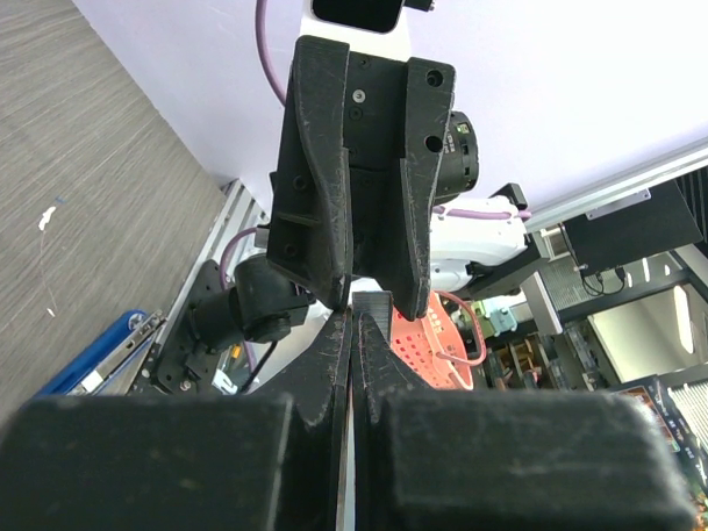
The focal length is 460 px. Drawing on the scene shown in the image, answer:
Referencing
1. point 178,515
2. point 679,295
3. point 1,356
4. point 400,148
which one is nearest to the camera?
point 178,515

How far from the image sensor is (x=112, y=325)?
42.8cm

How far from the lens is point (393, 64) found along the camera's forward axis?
0.681ft

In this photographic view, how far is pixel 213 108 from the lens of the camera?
68.4 cm

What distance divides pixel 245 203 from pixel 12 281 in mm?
427

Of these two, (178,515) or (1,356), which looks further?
(1,356)

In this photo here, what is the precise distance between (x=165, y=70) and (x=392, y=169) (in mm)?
570

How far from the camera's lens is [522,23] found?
23.59 inches

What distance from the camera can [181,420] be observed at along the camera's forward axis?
3.3 cm

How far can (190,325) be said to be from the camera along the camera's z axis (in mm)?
515

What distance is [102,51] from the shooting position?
57.3 cm

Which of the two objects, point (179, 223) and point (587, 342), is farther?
point (587, 342)

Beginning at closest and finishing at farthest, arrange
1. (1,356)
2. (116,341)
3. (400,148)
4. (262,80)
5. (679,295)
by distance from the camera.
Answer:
(400,148)
(1,356)
(116,341)
(262,80)
(679,295)

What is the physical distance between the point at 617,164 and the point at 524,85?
0.237 m

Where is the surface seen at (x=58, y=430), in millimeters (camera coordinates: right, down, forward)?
(-21, 12, 33)

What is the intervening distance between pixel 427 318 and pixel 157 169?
20.60 inches

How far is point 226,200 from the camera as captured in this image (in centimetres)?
71.3

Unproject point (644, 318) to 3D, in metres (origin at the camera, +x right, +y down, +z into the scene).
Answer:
(2.706, 0.498, 4.195)

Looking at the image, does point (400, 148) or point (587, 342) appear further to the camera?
point (587, 342)

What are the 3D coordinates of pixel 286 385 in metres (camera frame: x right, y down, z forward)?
(-0.012, 0.022, 0.085)

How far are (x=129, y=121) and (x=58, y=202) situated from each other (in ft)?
0.605

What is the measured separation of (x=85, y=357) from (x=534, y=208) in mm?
726

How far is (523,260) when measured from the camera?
0.480m
